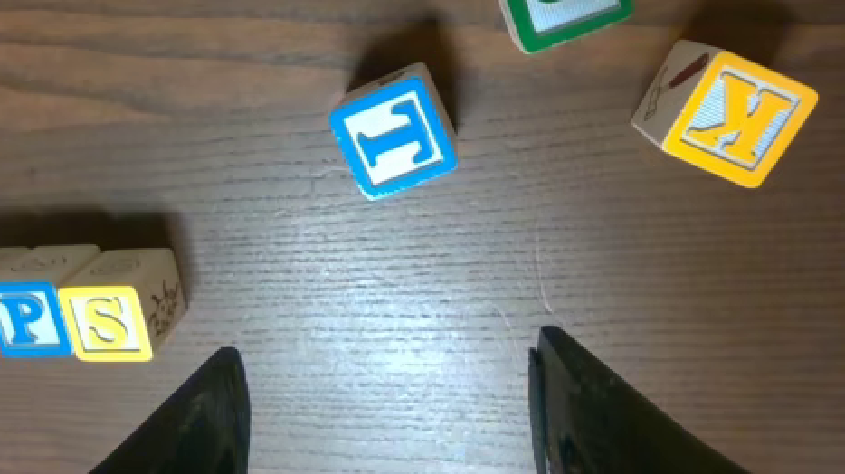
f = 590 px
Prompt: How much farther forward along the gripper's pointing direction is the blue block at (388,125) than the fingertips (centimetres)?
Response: 8.9 cm more.

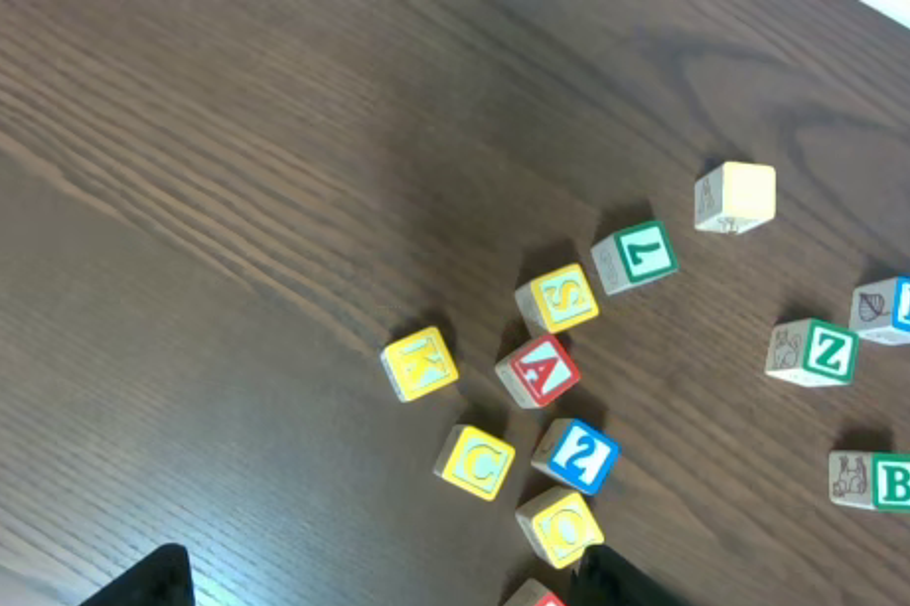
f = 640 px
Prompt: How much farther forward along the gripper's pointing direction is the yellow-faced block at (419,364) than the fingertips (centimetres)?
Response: 22.3 cm more.

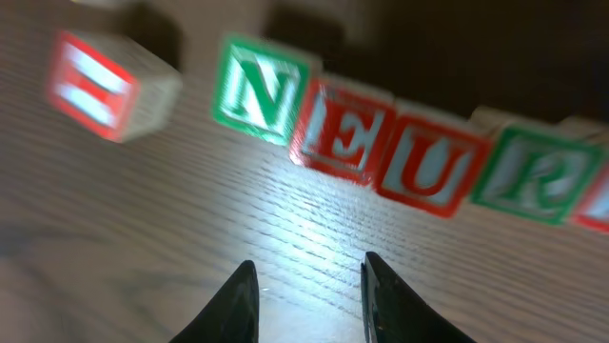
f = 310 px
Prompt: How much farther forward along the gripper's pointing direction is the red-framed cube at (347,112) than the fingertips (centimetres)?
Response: 2.7 cm more.

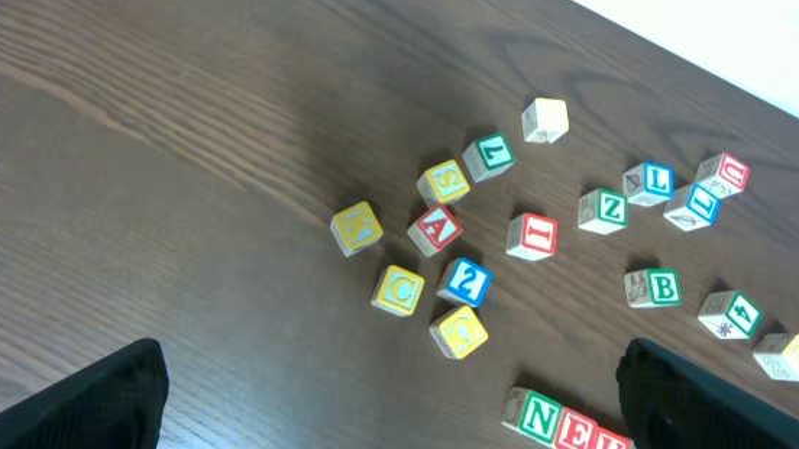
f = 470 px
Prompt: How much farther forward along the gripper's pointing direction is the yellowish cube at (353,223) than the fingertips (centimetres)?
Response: 24.8 cm more.

